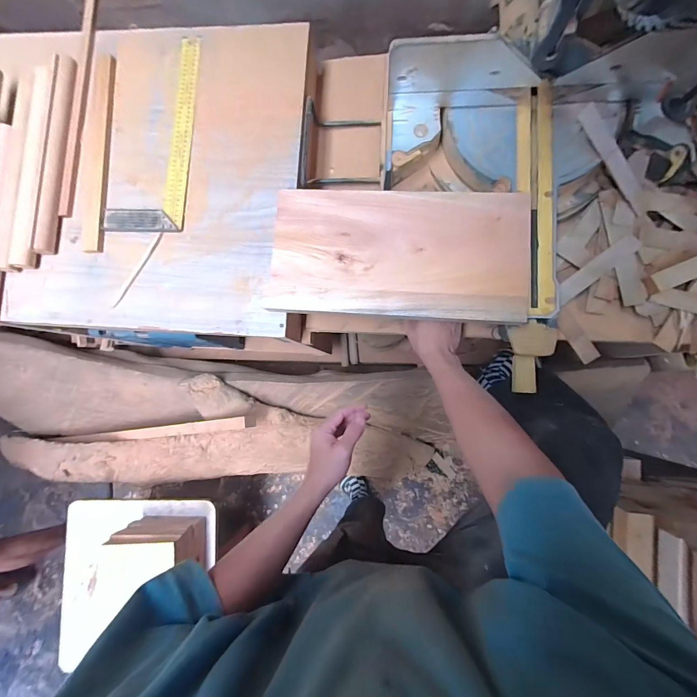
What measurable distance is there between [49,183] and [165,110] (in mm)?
270

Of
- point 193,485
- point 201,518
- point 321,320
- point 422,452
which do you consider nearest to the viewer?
point 321,320

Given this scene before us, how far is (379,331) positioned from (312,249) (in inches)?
8.37

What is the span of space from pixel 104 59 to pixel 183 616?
0.991 m

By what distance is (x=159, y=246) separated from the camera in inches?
24.46

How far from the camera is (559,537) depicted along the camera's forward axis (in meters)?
0.274

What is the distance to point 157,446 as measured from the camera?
1162 mm

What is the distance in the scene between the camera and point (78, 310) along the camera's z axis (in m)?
0.625

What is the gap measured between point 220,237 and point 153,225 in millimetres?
134

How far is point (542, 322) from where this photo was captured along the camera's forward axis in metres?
0.556

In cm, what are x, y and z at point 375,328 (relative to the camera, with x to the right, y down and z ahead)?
(5.5, -4.1, 66.3)

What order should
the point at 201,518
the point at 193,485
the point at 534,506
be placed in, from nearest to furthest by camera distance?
the point at 534,506 → the point at 201,518 → the point at 193,485

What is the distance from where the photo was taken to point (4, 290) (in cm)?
64.2

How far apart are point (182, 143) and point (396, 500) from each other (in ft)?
4.635

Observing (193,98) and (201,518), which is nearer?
(193,98)

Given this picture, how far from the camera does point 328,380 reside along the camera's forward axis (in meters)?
1.057

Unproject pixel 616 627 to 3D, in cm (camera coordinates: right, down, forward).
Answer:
(16.2, 16.9, 20.0)

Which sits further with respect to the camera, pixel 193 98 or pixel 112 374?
pixel 112 374

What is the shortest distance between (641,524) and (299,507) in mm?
572

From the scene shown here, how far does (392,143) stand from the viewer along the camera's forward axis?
23.66 inches

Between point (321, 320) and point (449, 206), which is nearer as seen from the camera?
point (449, 206)

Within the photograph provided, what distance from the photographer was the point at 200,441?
113.5 cm

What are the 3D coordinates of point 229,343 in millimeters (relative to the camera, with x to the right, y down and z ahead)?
(-395, -18, 1077)
